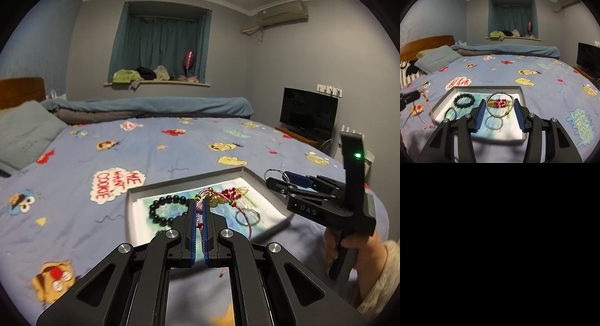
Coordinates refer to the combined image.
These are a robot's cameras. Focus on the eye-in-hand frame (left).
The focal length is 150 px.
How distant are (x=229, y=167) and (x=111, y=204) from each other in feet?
1.13

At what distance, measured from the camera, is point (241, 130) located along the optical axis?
2.881 ft

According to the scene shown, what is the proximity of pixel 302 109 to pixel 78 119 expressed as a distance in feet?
6.79

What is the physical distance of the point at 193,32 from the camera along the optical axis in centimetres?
204.7

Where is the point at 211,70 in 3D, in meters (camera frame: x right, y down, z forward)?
(0.194, -1.504, 2.112)

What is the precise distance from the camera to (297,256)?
0.607 feet

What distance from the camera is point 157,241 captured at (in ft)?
0.23

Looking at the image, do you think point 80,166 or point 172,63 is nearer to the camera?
point 80,166

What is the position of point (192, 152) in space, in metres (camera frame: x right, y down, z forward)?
(-0.026, -0.047, 0.555)

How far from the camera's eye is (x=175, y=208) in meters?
0.30

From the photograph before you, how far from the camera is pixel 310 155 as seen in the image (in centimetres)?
61.3

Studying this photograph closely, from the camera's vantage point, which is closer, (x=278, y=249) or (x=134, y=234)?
(x=278, y=249)

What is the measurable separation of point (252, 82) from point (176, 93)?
1267mm

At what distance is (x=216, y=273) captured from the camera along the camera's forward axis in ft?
0.59

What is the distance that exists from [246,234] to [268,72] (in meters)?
2.36

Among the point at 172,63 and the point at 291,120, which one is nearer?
the point at 291,120

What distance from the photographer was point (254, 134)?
846 mm

